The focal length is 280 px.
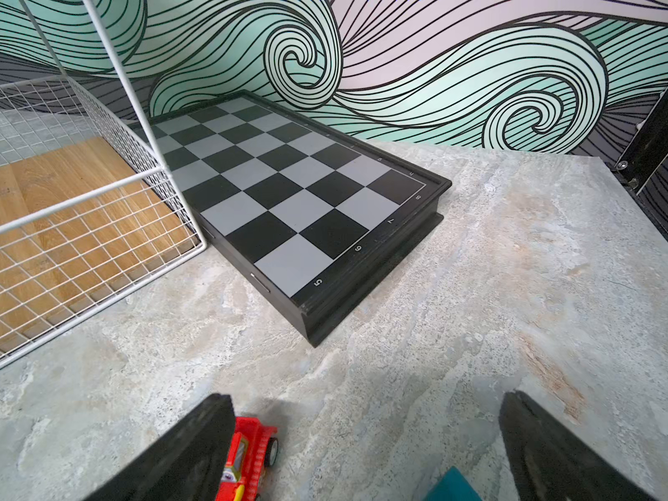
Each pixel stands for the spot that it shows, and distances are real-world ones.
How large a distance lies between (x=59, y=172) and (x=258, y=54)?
0.278 metres

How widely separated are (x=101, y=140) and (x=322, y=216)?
1.227 feet

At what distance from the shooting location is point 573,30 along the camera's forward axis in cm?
30.1

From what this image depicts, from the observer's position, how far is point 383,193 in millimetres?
261

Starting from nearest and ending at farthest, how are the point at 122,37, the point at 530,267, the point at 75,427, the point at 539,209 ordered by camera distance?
the point at 75,427 → the point at 530,267 → the point at 539,209 → the point at 122,37

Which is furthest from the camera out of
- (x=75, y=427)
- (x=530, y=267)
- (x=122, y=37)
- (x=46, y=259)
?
(x=122, y=37)

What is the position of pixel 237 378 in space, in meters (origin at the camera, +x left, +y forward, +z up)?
(0.064, 0.197, -0.081)

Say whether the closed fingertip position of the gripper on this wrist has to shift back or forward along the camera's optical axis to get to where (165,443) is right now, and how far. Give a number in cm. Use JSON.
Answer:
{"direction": "back", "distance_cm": 2.0}

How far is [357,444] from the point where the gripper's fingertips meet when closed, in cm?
9.1

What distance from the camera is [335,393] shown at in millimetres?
186

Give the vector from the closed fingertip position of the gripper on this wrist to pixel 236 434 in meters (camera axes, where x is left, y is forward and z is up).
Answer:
(0.059, 0.057, -0.040)

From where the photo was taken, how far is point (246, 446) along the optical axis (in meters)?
0.151

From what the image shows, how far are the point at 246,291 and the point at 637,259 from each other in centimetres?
35.8

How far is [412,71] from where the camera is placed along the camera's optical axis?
0.372 m

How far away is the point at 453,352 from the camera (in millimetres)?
195

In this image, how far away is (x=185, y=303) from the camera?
0.792 ft

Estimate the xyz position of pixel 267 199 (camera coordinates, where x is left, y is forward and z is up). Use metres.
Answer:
(0.060, 0.267, 0.044)

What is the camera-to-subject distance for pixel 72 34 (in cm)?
44.5

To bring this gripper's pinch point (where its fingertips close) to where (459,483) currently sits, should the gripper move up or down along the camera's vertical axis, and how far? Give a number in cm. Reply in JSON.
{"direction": "down", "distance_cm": 5.8}

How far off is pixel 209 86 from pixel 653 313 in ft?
1.915

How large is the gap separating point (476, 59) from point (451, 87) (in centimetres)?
4.0

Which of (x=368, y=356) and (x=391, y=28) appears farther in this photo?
(x=391, y=28)

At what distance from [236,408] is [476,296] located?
0.635 feet

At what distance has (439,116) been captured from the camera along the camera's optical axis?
39.9cm

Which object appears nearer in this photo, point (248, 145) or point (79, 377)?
point (79, 377)

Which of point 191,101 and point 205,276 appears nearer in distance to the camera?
point 205,276

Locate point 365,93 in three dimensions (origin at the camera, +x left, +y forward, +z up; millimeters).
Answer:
(-48, 405, 214)
